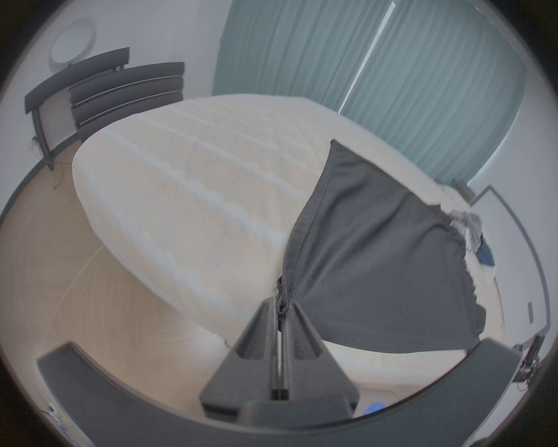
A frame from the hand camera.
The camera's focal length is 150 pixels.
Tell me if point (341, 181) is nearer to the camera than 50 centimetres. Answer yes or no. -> Yes
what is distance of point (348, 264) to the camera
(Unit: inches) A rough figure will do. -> 5
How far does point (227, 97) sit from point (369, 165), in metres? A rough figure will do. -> 0.50
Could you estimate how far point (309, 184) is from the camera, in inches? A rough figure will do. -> 8
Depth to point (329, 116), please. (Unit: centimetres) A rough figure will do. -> 69
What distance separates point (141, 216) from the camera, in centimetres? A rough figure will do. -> 11
